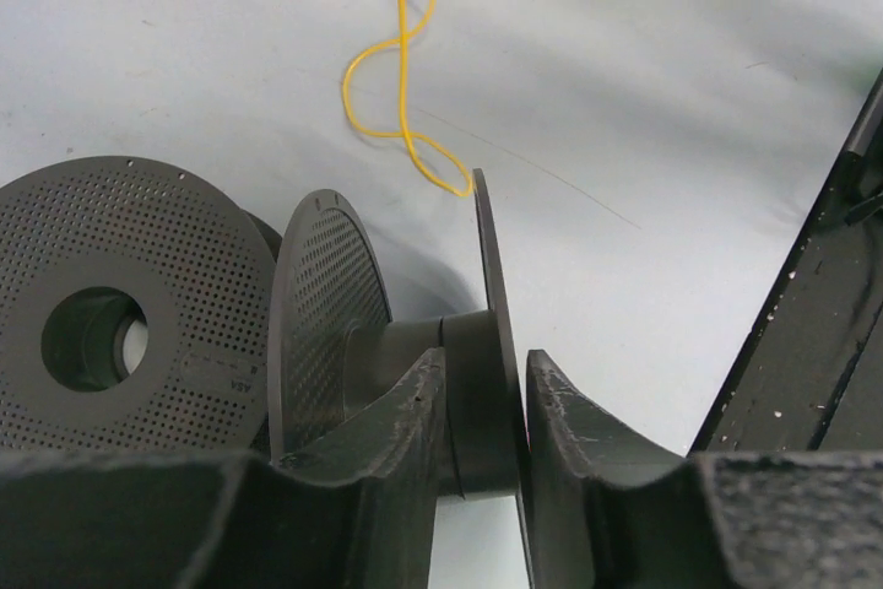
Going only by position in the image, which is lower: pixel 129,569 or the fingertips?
pixel 129,569

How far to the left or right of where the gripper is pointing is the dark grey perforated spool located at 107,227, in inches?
8.0 in to the left

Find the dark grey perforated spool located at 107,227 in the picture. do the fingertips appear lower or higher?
lower

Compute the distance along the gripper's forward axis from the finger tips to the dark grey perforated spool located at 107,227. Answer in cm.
12.5 cm

